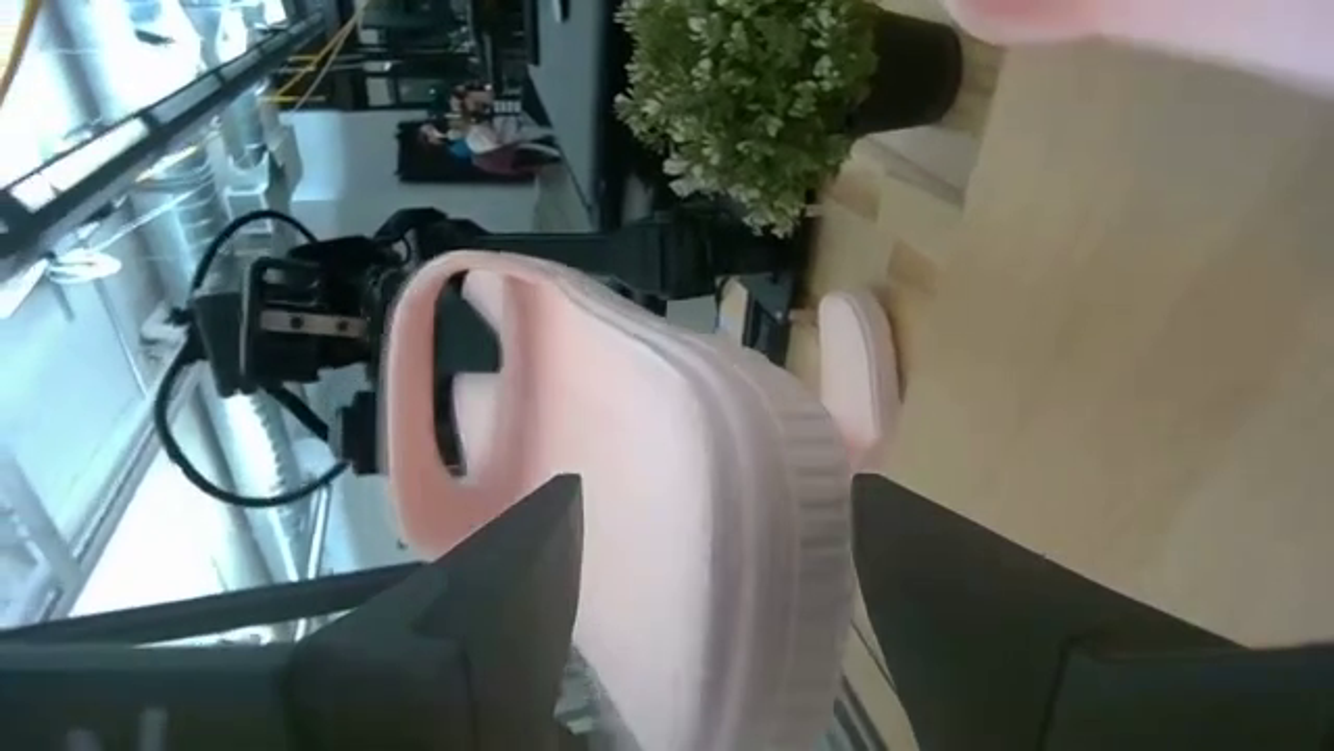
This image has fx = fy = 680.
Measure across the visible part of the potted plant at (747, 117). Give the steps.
Actual span ≈ 22.2 cm
Edges: (622, 117), (941, 117)
Span in the image = 941 - 622 = 319 px
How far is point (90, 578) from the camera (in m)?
3.400
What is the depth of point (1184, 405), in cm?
18.7
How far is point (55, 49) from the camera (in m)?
3.610
